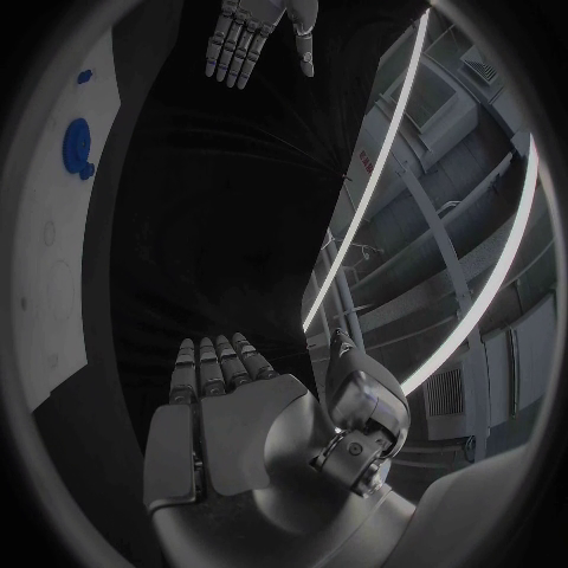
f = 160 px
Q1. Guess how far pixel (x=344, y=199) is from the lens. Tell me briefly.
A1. Depth: 2.16 m.

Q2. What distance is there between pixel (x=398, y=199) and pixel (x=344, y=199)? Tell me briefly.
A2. 0.80 m

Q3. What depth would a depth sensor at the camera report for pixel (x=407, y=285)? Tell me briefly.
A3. That's 1.89 m.

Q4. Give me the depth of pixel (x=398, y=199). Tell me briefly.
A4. 1.76 m from the camera.

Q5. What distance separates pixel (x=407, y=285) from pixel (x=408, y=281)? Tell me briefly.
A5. Around 0.06 m.

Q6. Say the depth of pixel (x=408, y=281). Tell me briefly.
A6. It's roughly 1.86 m from the lens.

